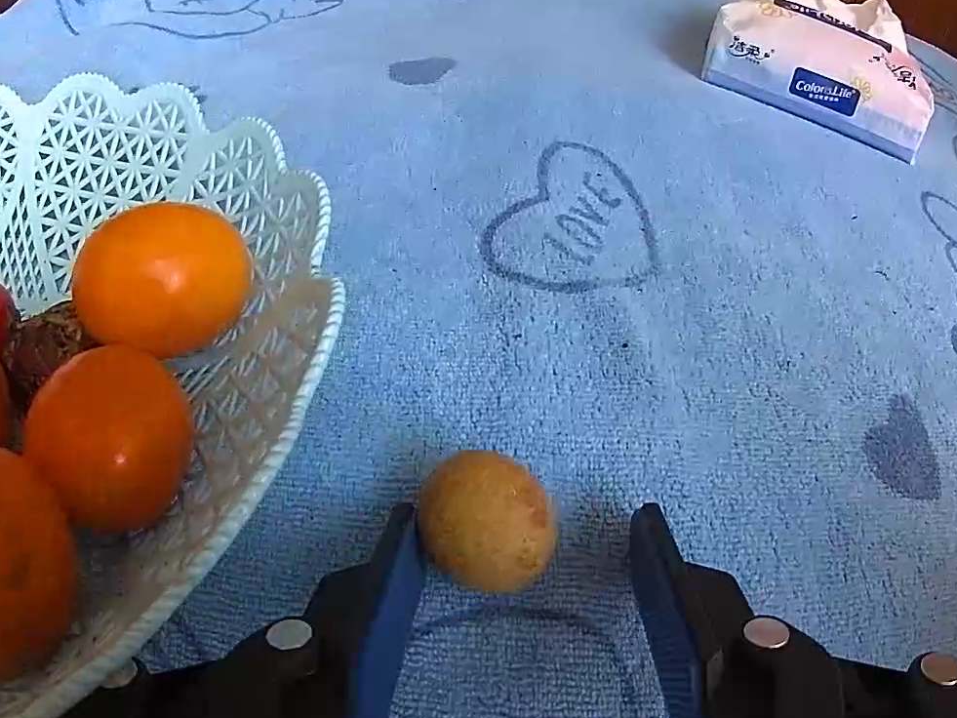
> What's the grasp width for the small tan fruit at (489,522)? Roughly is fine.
It's about 1 inch across.
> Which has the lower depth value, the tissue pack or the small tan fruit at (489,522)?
Should be the small tan fruit.
